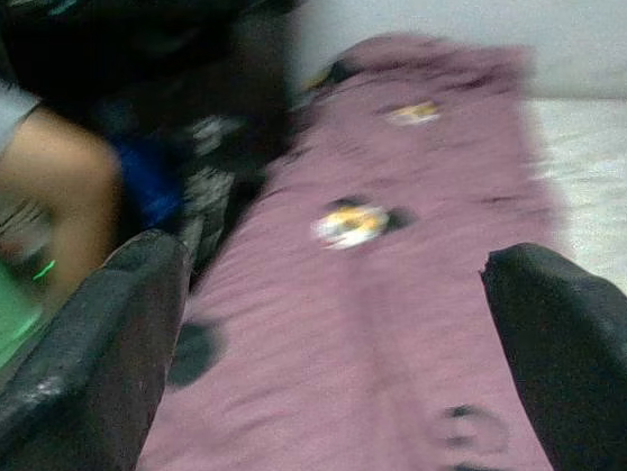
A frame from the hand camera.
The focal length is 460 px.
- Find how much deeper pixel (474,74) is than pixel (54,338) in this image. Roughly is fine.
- The gap is 101 cm.
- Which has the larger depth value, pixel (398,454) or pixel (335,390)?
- Pixel (335,390) sits farther back.
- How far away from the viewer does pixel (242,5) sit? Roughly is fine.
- Somewhere near 86 cm.
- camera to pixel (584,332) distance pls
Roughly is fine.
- 7 cm.
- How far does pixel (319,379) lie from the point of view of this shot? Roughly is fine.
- Approximately 42 cm.
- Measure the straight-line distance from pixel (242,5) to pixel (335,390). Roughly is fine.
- About 74 cm, straight-line.
